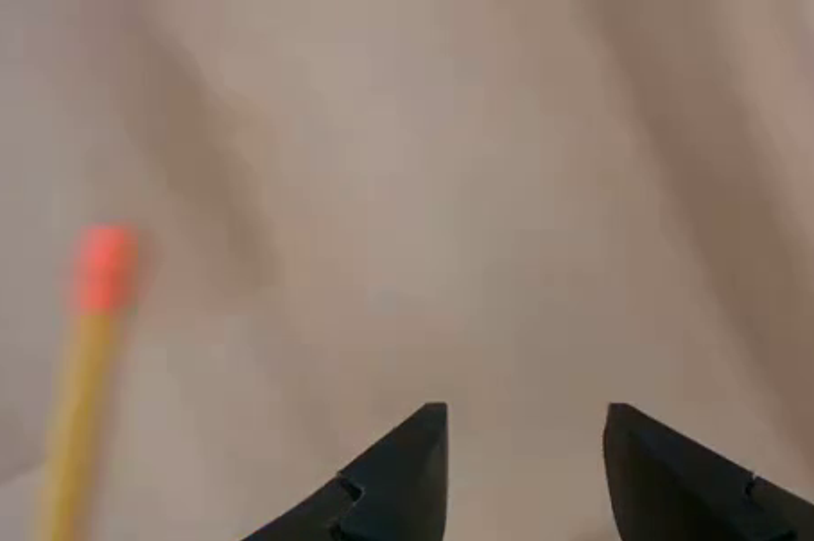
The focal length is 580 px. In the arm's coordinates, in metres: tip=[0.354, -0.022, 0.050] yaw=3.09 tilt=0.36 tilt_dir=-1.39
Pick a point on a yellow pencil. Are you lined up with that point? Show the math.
Yellow pencil: at (110, 244)
Where the gripper would land: (532, 389)
Error right in the picture ≈ -0.122 m
Error up in the picture ≈ 0.042 m
Picture right, in the arm's axes = (cos(yaw), sin(yaw)) = (cos(3.09), sin(3.09)) = (-0.999, 0.052)
Picture up, in the arm's axes = (-sin(yaw), cos(yaw)) = (-0.052, -0.999)
Move = error right × picture right + error up × picture up = -0.122 × (-0.999, 0.052) + 0.042 × (-0.052, -0.999) = (0.120, -0.048) m
Target = tip + move = (0.354, -0.022) + (0.120, -0.048) = (0.474, -0.070) m
Distance to move = √(0.120² + (-0.048)²) = 0.129 m
Lined up (within 0.02 m)? 0.129 ≥ 0.02, so no
